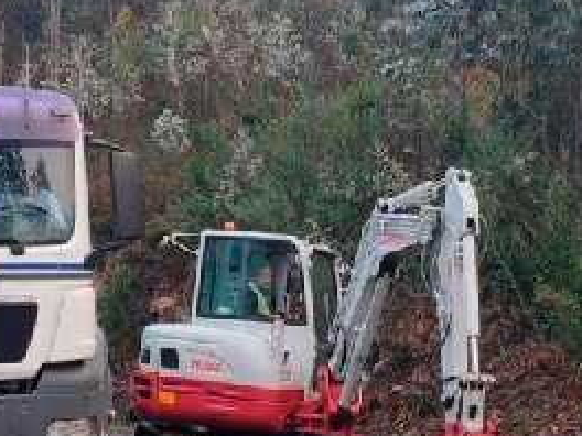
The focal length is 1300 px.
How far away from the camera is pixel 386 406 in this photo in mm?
18836

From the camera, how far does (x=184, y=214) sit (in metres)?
26.5

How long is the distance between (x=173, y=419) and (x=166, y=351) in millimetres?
730

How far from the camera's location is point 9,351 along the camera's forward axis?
9298 mm

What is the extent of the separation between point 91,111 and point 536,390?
62.4 feet

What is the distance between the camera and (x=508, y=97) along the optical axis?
21949 millimetres

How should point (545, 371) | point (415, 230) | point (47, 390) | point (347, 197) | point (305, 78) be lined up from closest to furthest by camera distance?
1. point (47, 390)
2. point (415, 230)
3. point (545, 371)
4. point (347, 197)
5. point (305, 78)

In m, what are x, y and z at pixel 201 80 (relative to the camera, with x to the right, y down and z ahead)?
(-2.22, -3.41, 32.48)

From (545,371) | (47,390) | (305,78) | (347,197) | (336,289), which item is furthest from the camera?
(305,78)

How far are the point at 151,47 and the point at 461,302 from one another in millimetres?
23955

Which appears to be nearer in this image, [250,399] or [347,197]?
[250,399]

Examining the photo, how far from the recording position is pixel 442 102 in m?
23.0

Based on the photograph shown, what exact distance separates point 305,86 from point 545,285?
9748mm

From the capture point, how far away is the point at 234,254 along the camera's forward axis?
548 inches

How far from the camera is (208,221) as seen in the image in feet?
85.5

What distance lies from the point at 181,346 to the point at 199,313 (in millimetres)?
626

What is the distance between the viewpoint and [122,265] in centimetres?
2696

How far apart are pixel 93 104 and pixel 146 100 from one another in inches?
56.1

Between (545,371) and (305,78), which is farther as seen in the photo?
(305,78)

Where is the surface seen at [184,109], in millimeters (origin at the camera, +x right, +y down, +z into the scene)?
(-2677, -2722, 32677)

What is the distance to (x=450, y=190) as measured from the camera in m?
10.8

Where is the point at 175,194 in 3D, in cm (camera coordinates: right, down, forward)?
(-257, -52, 2895)

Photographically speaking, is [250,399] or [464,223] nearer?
[464,223]
